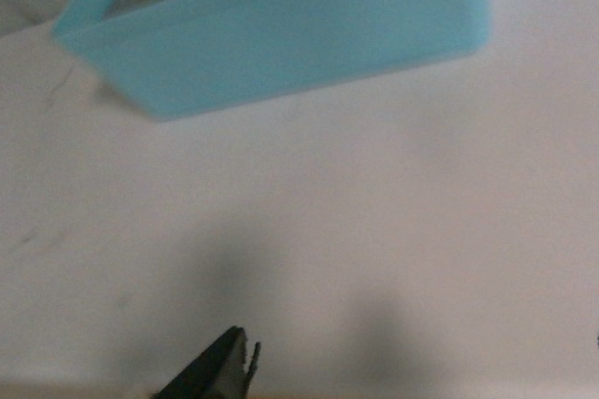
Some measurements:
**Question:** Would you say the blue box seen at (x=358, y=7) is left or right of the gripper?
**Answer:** Looks like left.

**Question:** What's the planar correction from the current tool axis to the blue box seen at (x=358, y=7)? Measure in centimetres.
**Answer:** The gripper should go 1.3 centimetres to the left and 4.2 centimetres up.

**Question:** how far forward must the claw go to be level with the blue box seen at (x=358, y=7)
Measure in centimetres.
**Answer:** The blue box seen at (x=358, y=7): 24.0 centimetres.

